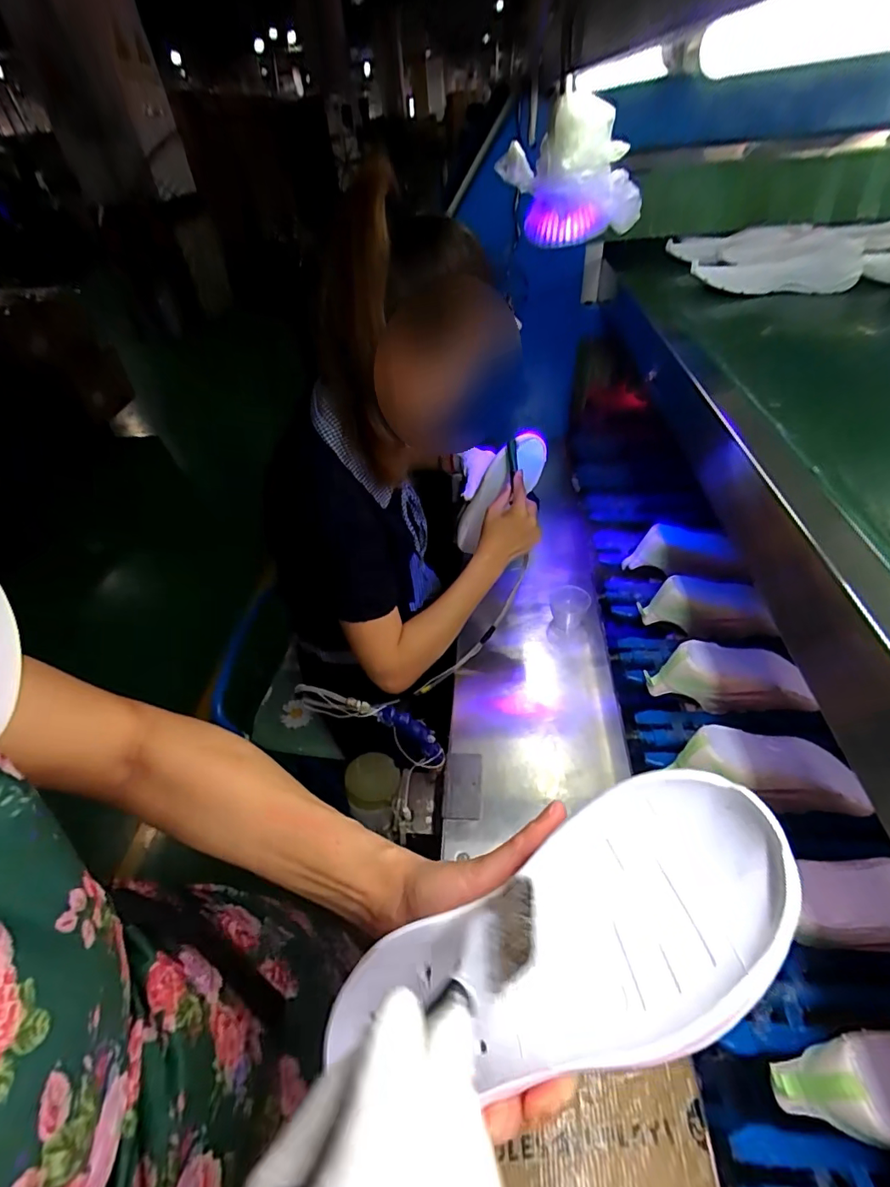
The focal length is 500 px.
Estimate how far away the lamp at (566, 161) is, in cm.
54.9
